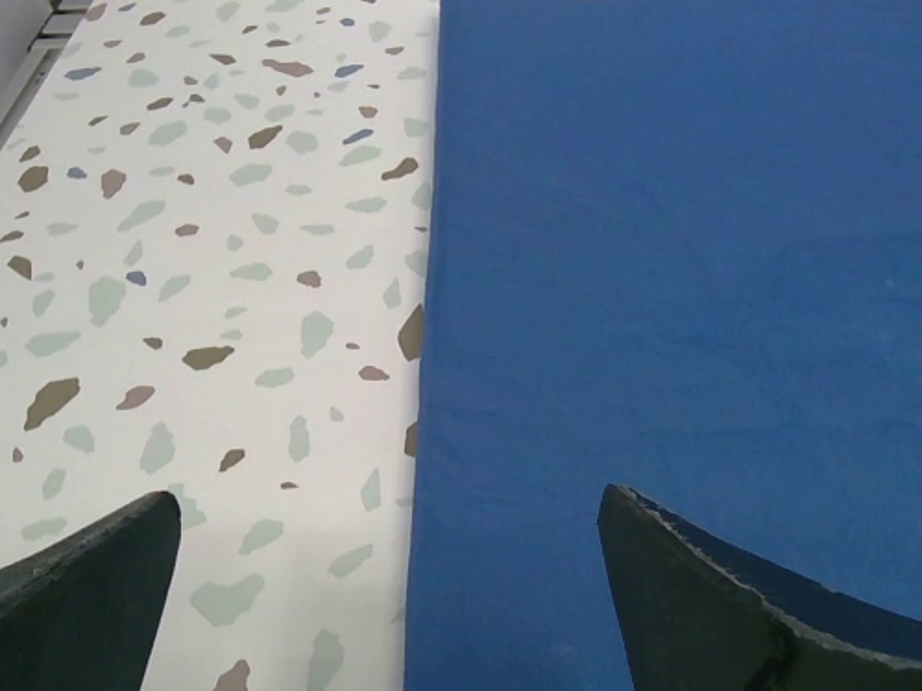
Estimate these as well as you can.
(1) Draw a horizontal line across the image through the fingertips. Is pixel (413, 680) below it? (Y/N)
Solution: Y.
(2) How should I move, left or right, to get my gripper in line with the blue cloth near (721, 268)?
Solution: In the photo, the blue cloth near (721, 268) is found to the right of the gripper.
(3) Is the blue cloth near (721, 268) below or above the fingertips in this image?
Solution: In the image, the blue cloth near (721, 268) is above the fingertips.
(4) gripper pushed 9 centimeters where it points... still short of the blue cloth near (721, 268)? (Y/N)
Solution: Y
